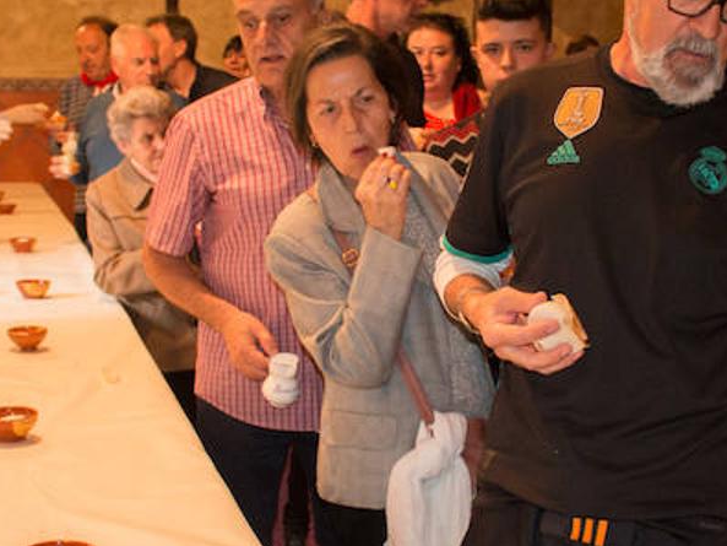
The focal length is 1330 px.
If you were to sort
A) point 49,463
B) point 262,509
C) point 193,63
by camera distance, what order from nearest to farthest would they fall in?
point 49,463
point 262,509
point 193,63

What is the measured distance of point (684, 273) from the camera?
73.9 inches

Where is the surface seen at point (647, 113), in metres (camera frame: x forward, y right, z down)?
(1.96, 0.42, -0.24)

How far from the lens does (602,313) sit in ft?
6.26

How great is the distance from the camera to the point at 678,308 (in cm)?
188

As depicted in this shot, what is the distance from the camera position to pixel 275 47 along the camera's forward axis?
3.15 metres

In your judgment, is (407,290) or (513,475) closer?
(513,475)

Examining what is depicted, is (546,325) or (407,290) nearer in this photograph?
(546,325)

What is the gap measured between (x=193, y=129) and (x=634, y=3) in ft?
4.32

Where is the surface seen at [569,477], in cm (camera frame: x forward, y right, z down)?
(190, 30, 29)

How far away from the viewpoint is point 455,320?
238 centimetres

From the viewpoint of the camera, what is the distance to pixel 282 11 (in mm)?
3195

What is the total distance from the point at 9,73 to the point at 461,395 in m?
7.65

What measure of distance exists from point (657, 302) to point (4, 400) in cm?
157

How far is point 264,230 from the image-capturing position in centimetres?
296

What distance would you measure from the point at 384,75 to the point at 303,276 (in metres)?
0.46

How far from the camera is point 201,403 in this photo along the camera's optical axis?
3.03 meters

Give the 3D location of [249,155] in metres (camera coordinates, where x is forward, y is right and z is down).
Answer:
(2.99, -0.25, -0.26)

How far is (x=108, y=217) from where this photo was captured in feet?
13.8

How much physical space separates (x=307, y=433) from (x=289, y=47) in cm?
93

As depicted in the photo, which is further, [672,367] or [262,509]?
[262,509]

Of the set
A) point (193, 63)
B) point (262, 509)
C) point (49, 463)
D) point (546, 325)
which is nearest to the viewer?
point (546, 325)

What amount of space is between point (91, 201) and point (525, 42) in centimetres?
146
